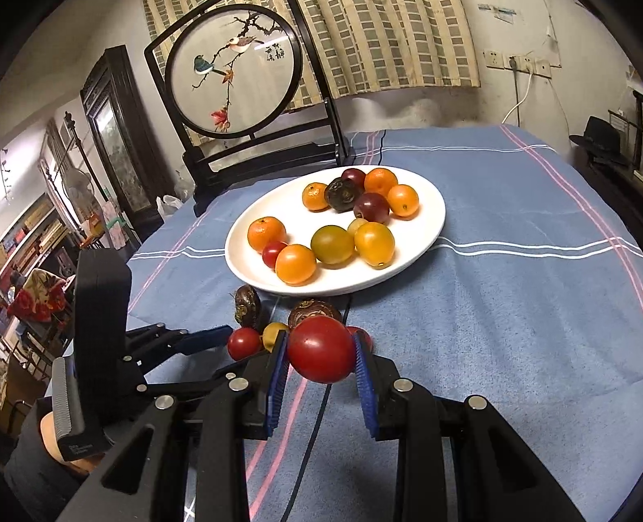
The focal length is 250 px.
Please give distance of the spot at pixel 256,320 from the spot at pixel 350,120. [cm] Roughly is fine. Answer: Approximately 106 cm.
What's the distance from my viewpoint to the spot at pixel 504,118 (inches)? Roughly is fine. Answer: Approximately 29 in.
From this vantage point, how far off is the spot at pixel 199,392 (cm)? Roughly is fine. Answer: Approximately 12 cm.
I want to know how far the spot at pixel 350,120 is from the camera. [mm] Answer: Approximately 992 mm.
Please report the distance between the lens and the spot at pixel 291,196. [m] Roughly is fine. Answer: Approximately 0.37 m.
